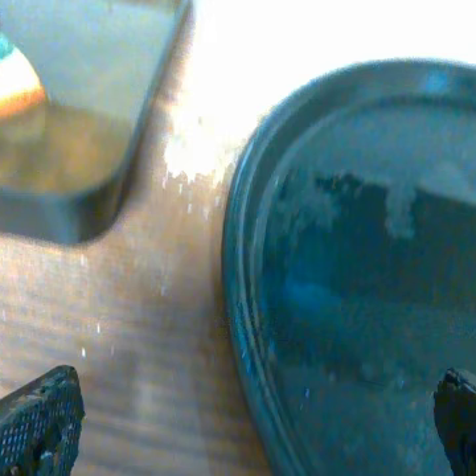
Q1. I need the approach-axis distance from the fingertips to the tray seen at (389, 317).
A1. 0.088 m

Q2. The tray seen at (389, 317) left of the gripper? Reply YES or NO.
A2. NO

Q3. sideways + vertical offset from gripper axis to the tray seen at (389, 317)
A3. 0.059 m to the right / 0.045 m down

